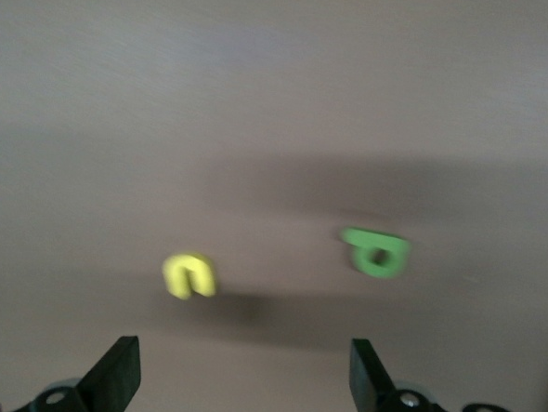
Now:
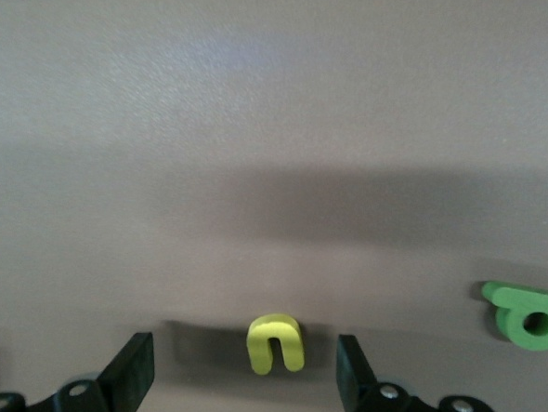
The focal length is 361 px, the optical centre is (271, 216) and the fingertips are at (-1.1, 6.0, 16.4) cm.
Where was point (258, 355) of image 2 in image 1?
[177, 282]
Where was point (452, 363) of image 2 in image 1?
[321, 288]
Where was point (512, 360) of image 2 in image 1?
[363, 286]
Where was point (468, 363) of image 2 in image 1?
[333, 288]
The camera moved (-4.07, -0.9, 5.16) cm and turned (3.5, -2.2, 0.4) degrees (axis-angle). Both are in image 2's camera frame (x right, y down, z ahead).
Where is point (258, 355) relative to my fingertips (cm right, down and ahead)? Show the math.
In image 1: (177, 282)
Lens distortion: small
Corrected for the turn = (177, 282) rotated by (-3.5, 2.2, -0.4) degrees = (191, 305)
Parallax in x = 191 - 258 = -67 px
Pixels from centre = 191 - 271 = -80 px
Depth = (focal length × move right - pixels from centre × move ahead) / parallax = (361 × (-4.07) - (-80) × 5.16) / (-67) = (-1469.27 - (-412.8)) / (-67) = -1056.47 / (-67) = 15.8 cm
Right of the camera = (x - centre x) × depth / focal length = (258 - 271) × 15.8 / 361 = -0.6 cm
Down from the camera = (y - centre y) × depth / focal length = (355 - 216) × 15.8 / 361 = 6.1 cm
From the fingertips = (right, down, depth) - fingertips = (-0.6, 6.1, 15.8) - (-1.1, 6.0, 16.4) = (0.5, 0.1, -0.6) cm
Is that point where the fingertips would close? yes
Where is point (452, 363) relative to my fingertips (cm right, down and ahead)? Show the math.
In image 1: (321, 288)
Lens distortion: small
Corrected for the turn = (321, 288) rotated by (-3.5, 2.2, -0.4) degrees = (337, 311)
Parallax in x = 337 - 452 = -115 px
Pixels from centre = 337 - 271 = 66 px
Depth = (focal length × move right - pixels from centre × move ahead) / parallax = (361 × (-4.07) - 66 × 5.16) / (-115) = (-1469.27 - 340.56) / (-115) = -1809.83 / (-115) = 15.7 cm
Right of the camera ≈ 8.0 cm
Down from the camera ≈ 6.5 cm
From the fingertips = (right, down, depth) - fingertips = (8.0, 6.5, 15.7) - (-1.1, 6.0, 16.4) = (9.1, 0.5, -0.7) cm
Is that point where the fingertips would close? no
